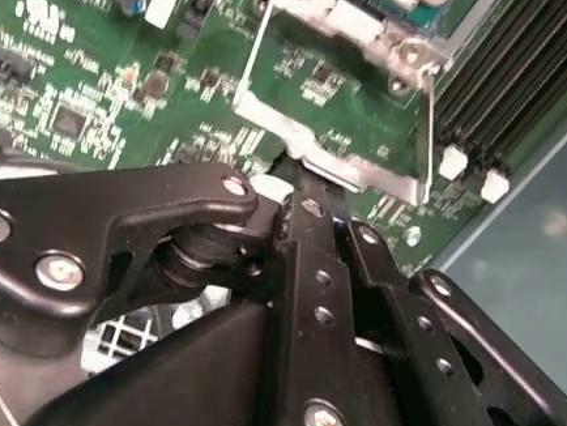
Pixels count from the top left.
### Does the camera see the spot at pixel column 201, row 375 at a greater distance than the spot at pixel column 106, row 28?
no

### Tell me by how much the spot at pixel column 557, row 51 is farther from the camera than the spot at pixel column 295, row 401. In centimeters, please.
about 12 cm

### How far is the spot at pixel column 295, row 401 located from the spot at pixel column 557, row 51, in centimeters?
about 17 cm

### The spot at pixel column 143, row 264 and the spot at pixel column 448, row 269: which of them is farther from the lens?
the spot at pixel column 448, row 269

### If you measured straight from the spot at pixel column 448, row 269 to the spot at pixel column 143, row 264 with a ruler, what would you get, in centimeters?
about 16 cm

